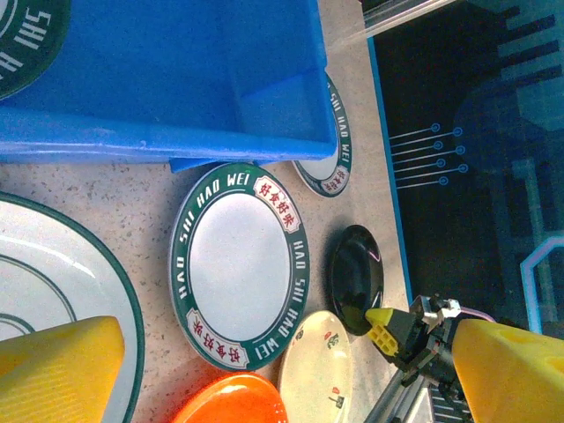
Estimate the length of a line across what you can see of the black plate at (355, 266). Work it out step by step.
Actual span ≈ 15.0 cm
Edge pixels: (356, 225), (356, 334)
Span in pixels = 334 − 225 = 109 px
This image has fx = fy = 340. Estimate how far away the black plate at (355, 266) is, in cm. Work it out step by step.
Depth = focal length × actual span ÷ span in pixels = 340 × 15.0 ÷ 109 = 46.8 cm
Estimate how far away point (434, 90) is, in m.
0.690
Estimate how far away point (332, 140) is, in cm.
28.1
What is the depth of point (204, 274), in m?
0.275
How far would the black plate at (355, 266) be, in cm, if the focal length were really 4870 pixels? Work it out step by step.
Depth = focal length × actual span ÷ span in pixels = 4870 × 15.0 ÷ 109 = 670.2 cm
